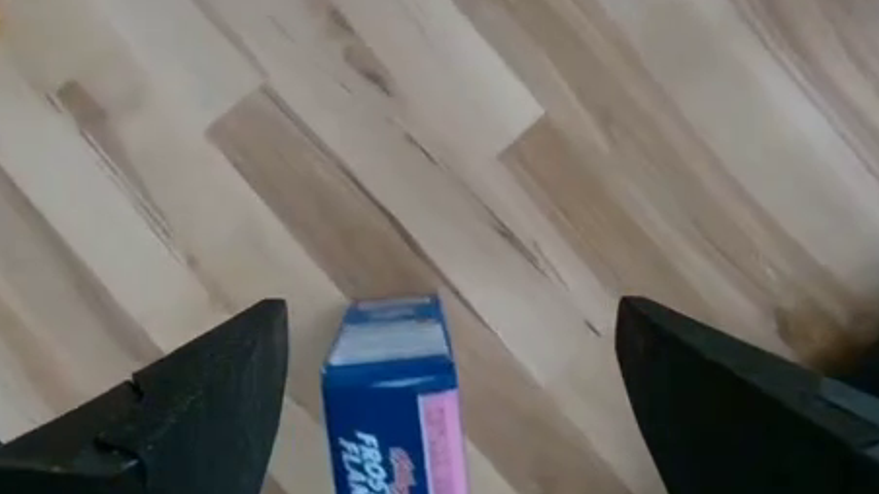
three-part fingertip move to the box at column 391, row 376 = Left by 1.4 cm / down by 5.5 cm / forward by 6.3 cm
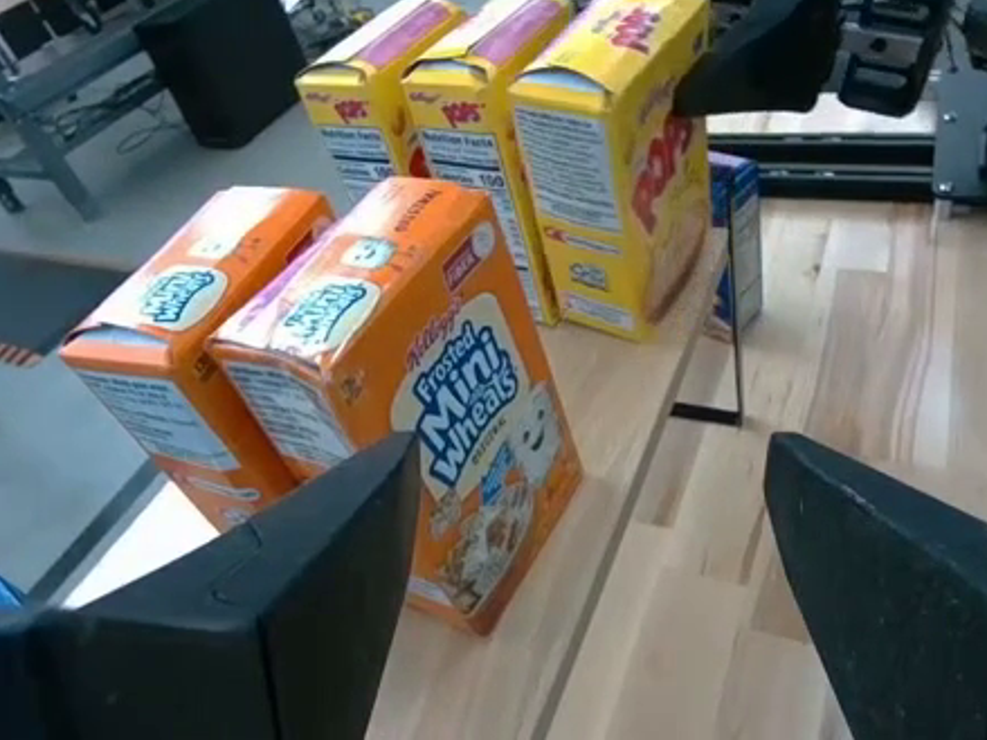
three-part fingertip move to the blue box at column 736, row 169 = Right by 10.7 cm / up by 0.4 cm / forward by 34.9 cm
